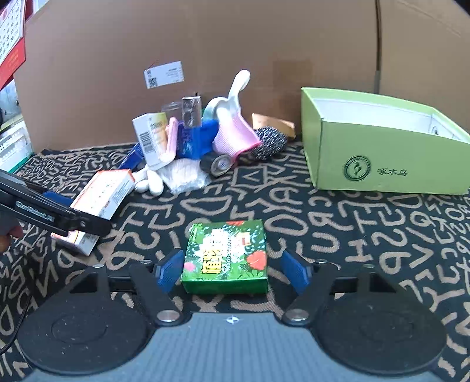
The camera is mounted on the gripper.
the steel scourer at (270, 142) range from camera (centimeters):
30.8
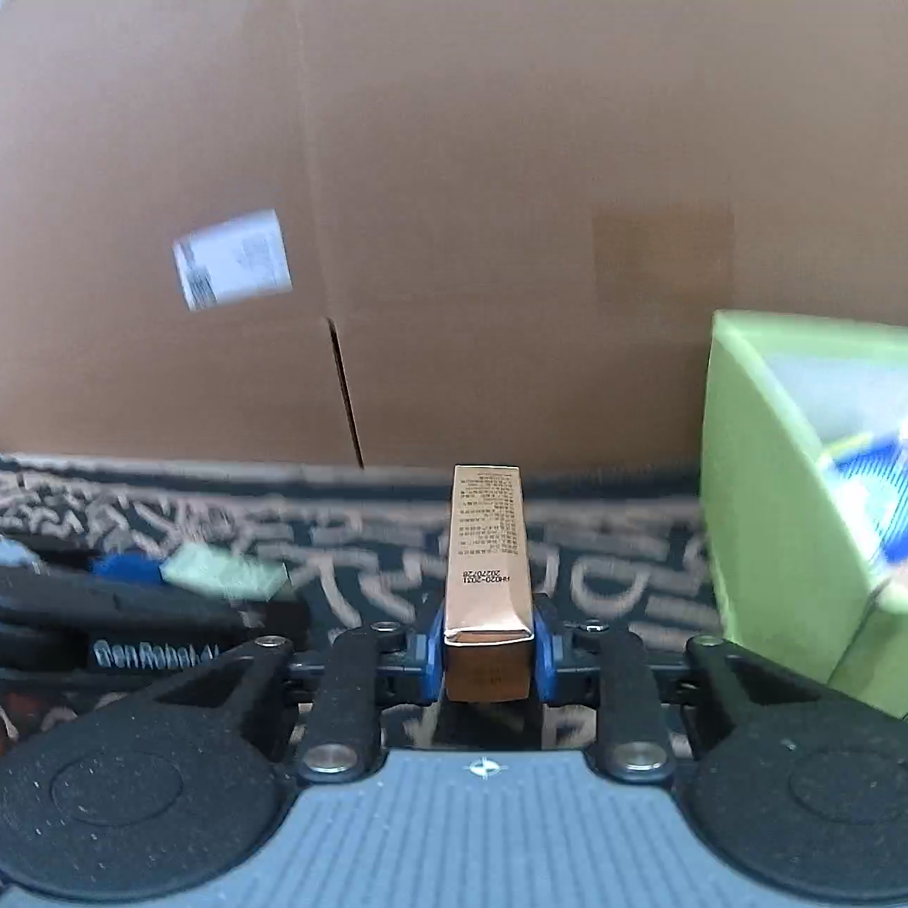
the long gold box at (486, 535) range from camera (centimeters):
14.4
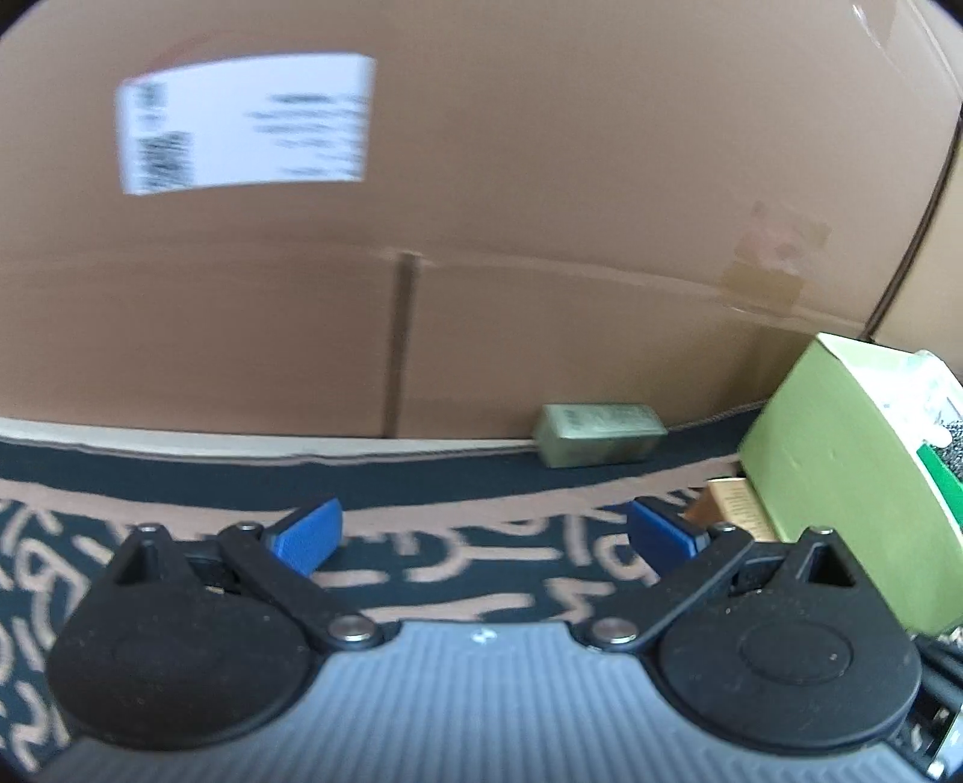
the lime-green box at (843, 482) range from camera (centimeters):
18.7
